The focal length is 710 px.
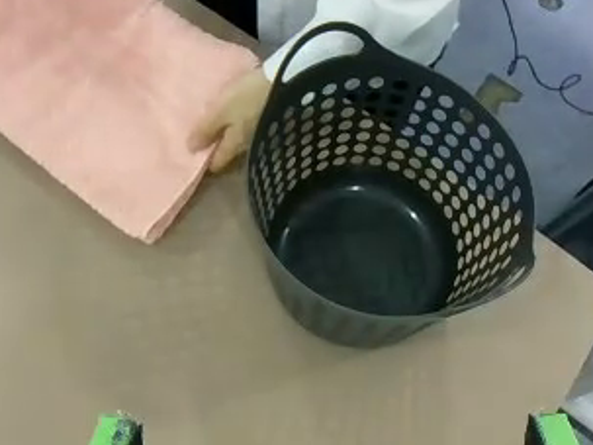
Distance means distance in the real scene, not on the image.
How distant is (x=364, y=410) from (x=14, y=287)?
1.293 feet

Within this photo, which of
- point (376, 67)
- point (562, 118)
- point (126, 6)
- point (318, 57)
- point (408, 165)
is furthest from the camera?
point (562, 118)

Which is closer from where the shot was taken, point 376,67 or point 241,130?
point 376,67

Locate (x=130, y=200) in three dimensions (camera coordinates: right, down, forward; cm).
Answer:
(-17.6, -2.3, 73.6)

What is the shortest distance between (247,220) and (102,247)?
16.1cm

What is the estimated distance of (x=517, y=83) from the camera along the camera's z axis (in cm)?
196.6

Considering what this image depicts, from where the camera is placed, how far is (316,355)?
2.354 ft

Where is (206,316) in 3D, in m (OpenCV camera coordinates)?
(-0.093, 0.097, 0.725)

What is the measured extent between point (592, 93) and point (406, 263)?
1.510 metres

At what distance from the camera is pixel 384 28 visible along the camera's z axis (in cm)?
69.1

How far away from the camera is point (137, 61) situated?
31.56 inches

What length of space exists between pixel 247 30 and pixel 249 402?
0.466 meters

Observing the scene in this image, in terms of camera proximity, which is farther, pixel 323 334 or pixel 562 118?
pixel 562 118

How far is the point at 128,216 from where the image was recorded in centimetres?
73.0

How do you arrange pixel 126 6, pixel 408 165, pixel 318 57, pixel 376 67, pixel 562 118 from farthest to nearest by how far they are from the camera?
1. pixel 562 118
2. pixel 126 6
3. pixel 408 165
4. pixel 318 57
5. pixel 376 67

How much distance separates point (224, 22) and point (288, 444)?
516 millimetres

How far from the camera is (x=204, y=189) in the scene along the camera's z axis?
30.78 inches

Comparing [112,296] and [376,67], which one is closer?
[376,67]

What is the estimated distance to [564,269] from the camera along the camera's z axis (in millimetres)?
779

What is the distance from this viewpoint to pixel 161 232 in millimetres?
735

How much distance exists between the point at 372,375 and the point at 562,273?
257 mm

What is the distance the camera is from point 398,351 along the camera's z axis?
72.6 centimetres

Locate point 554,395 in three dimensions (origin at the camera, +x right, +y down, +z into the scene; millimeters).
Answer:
(281, 186, 719)
